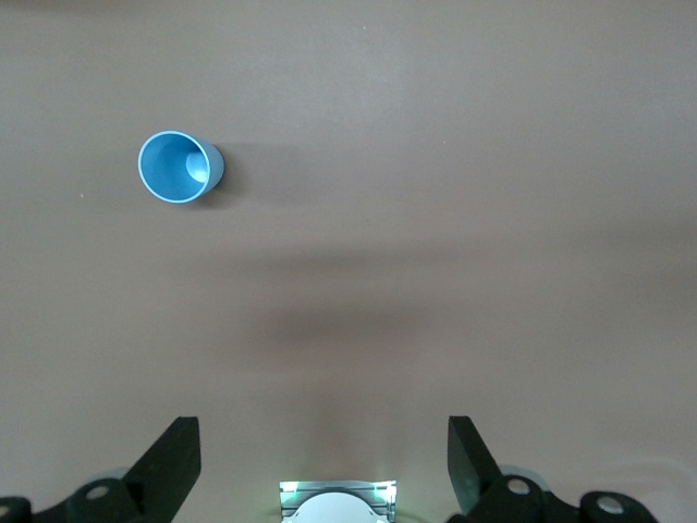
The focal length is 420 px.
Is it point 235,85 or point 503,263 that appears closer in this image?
point 235,85

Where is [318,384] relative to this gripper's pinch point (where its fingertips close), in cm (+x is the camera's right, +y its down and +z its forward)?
(-4.2, 12.2, 49.7)

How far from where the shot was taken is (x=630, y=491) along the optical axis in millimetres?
730

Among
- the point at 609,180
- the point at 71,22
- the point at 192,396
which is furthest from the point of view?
the point at 192,396

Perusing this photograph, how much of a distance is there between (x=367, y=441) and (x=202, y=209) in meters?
0.45

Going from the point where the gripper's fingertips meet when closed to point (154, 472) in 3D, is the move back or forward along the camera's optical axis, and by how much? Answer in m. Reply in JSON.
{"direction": "back", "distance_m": 0.048}

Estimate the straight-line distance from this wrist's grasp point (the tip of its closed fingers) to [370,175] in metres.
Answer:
0.45

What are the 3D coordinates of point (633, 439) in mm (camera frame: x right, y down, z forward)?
(471, 290, 700)

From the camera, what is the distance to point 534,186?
582 mm

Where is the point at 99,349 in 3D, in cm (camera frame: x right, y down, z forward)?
(-38.5, 12.7, 63.9)

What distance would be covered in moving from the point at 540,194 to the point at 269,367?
472 millimetres

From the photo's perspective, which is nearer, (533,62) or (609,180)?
(533,62)

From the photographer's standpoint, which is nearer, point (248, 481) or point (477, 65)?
point (477, 65)

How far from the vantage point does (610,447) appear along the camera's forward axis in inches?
27.69

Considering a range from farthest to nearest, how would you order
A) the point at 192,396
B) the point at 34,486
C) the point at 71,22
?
the point at 34,486 → the point at 192,396 → the point at 71,22

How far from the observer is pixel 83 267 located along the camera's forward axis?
23.74 inches

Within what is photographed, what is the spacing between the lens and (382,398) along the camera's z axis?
0.67 metres

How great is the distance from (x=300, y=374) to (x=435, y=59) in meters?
0.48

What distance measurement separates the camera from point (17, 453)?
2.257 feet

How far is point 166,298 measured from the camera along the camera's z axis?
618 mm

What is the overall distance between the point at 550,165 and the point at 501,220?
9.8 centimetres

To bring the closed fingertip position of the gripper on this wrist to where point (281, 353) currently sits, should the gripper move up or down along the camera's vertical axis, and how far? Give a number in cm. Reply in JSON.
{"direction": "down", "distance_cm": 7.1}

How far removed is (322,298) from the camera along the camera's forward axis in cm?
62.2

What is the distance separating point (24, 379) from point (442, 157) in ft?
2.34

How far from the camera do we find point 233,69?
0.54 m

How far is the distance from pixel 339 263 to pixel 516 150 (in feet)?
0.94

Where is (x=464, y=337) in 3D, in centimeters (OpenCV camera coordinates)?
(17.1, 10.8, 64.3)
